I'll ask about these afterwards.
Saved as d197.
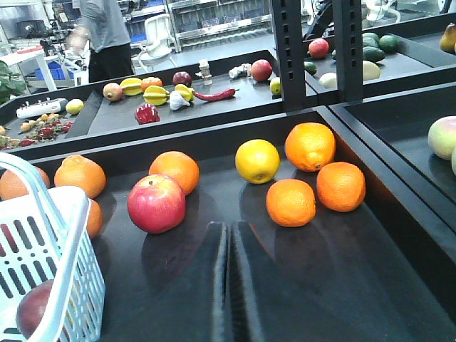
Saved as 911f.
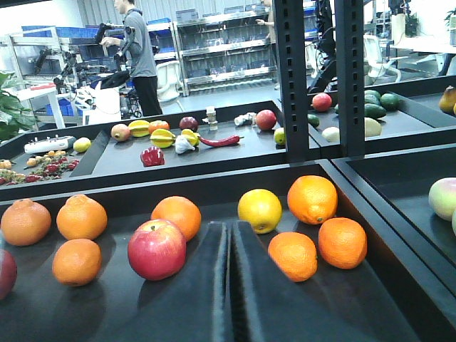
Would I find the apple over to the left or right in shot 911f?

left

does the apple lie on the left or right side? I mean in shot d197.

left

